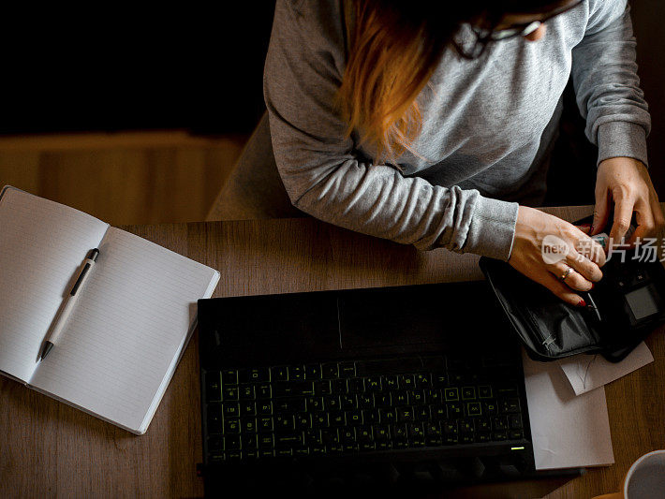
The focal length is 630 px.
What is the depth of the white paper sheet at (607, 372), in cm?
75.0
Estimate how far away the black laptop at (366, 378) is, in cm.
72.9
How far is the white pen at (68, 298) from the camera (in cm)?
74.8
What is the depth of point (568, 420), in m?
0.738
